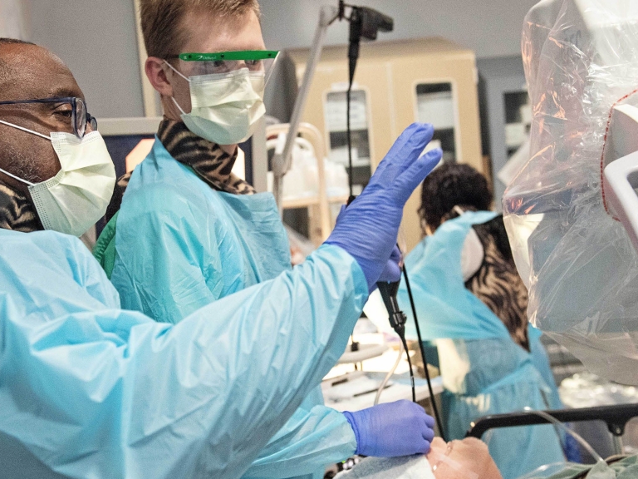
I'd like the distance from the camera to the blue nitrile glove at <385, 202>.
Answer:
4.0 ft
